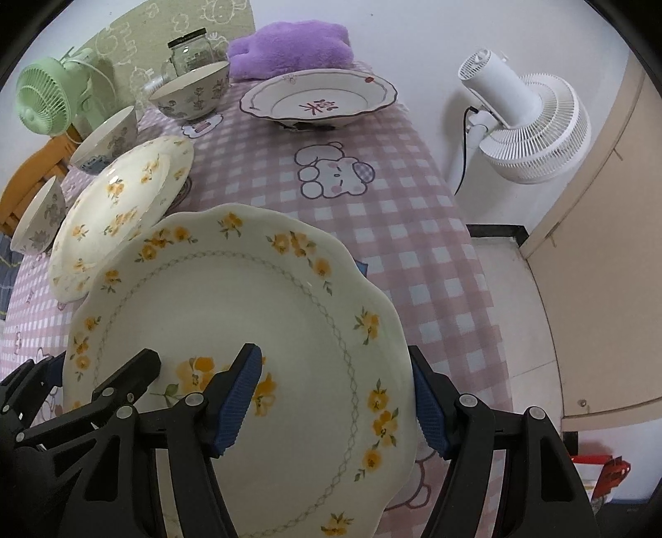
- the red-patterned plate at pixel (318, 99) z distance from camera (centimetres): 26
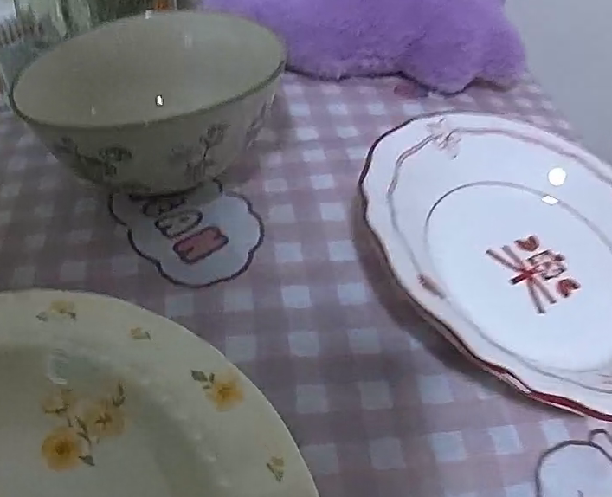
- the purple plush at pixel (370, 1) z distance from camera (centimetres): 32
